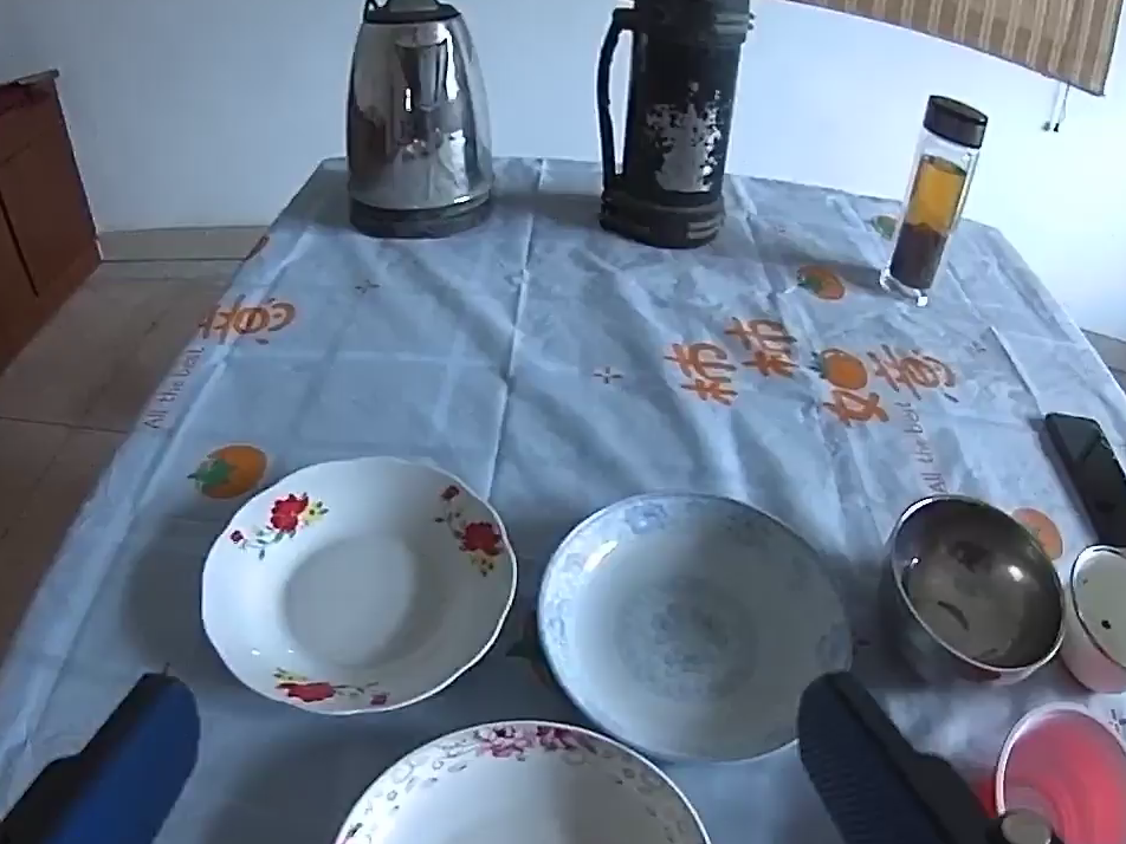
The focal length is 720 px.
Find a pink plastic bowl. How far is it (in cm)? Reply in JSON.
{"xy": [1063, 766], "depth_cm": 29.7}
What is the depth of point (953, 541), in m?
0.387
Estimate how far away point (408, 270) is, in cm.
68.0
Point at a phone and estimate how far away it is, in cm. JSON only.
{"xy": [1084, 450], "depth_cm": 49.5}
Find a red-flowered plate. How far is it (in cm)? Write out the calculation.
Position in the image: (348, 595)
Opposite edges: (201, 604), (515, 567)
Size in the image = sqrt((515 - 201)^2 + (604 - 567)^2) = 316 px
Real size ≈ 18.0 cm
Distance = focal length * real size / size in the image = 720 * 18.0 / 316 = 41.0 cm
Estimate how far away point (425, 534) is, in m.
0.439
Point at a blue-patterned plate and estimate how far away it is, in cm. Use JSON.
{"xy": [690, 622], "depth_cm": 40.0}
